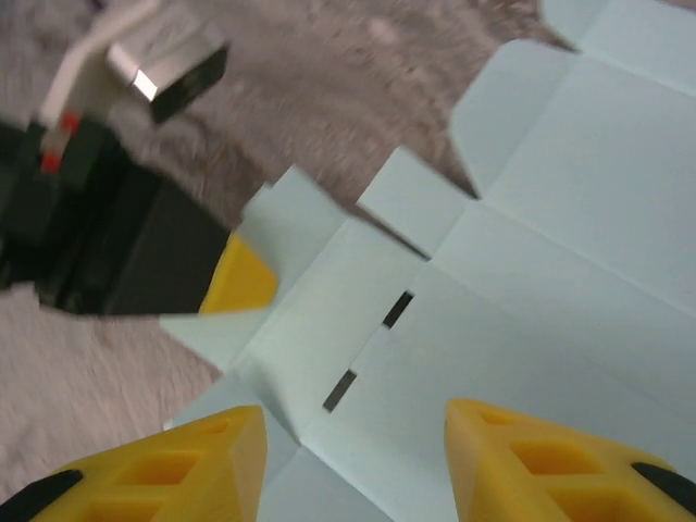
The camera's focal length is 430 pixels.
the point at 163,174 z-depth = 6.5 in
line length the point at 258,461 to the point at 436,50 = 11.1 in
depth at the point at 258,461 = 3.5 in
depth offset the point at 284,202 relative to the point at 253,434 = 4.7 in
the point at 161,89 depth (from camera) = 6.1 in
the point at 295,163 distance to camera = 10.9 in
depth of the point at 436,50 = 11.3 in
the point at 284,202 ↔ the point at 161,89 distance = 2.8 in
